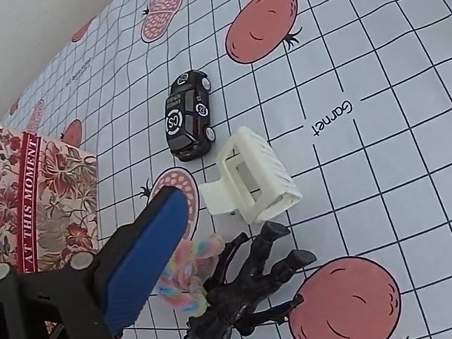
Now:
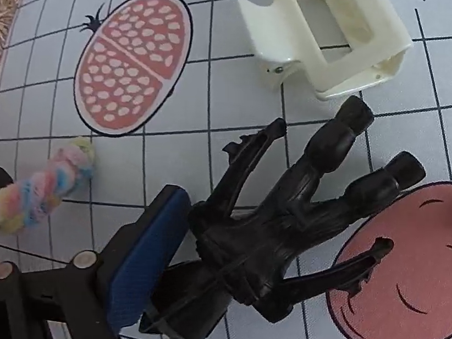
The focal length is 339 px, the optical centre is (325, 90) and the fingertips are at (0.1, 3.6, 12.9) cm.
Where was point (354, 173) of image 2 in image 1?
[274, 261]
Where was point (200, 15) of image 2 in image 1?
[199, 179]
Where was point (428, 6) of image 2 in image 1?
[321, 139]
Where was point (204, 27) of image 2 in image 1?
[202, 187]
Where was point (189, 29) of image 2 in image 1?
[196, 189]
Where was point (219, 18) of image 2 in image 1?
[209, 180]
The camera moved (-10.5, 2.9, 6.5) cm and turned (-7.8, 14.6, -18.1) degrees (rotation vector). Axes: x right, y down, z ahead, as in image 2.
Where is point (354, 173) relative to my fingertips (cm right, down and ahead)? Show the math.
Match in image 1: (274, 261)
Lens distortion: large, but it mostly cancels out here
With the camera's turn undone = (274, 261) rotated by (7.8, -14.6, 18.1) degrees = (140, 181)
Parallax in x = 140 − 354 = -214 px
Pixels from centre = 140 − 325 = -185 px
Depth = (focal length × move right − pixels from centre × move ahead) ÷ parallax = (339 × (-10.5) − (-185) × 6.5) ÷ (-214) = (-3559.5 − (-1202.5)) ÷ (-214) = -2357 ÷ (-214) = 11.0 cm
Right of the camera = (x − centre x) × depth ÷ focal length = (354 − 325) × 11.0 ÷ 339 = 0.9 cm
Down from the camera = (y − centre y) × depth ÷ focal length = (173 − 90) × 11.0 ÷ 339 = 2.7 cm
Offset = (right, down, depth) − fingertips = (0.9, 2.7, 11.0) − (0.1, 3.6, 12.9) = (0.8, -0.9, -1.9) cm
Would the fingertips close on that exact spot? maybe
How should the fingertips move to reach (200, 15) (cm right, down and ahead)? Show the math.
Match in image 1: (199, 179)
Lens distortion: too large to triangulate
Estimated depth ≈ 14.1 cm
Right of the camera ≈ -5.5 cm
Down from the camera ≈ -3.3 cm
Offset = (right, down, depth) − fingertips = (-5.5, -3.3, 14.1) − (0.1, 3.6, 12.9) = (-5.6, -6.9, 1.2) cm
Would the fingertips close on that exact spot? no
